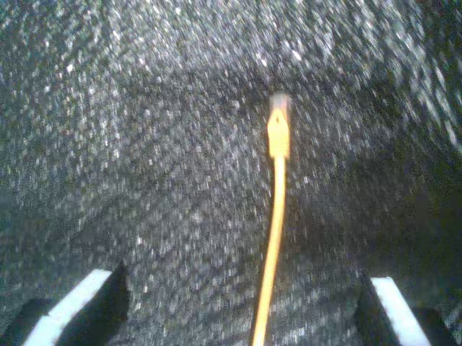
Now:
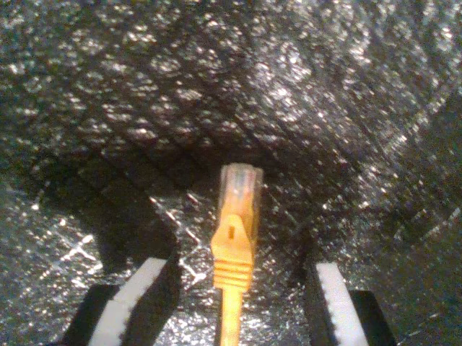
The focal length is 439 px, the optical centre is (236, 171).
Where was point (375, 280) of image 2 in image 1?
[361, 165]
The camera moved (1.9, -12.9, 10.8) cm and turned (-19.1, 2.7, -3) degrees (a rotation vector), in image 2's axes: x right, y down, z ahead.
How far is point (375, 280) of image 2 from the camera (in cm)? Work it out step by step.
Match in image 1: (361, 165)
Lens distortion: small
Without the rotation = (361, 165) rotated by (19.1, -2.7, 3) degrees = (350, 20)
Shift in y = 20 - 280 = -260 px
Pixels from centre = 20 - 171 = -151 px
Depth = (focal length * move down - pixels from centre * move ahead) / shift = (439 * (-12.9) - (-151) * 10.8) / (-260) = (-5663.1 - (-1630.8)) / (-260) = -4032.3 / (-260) = 15.5 cm
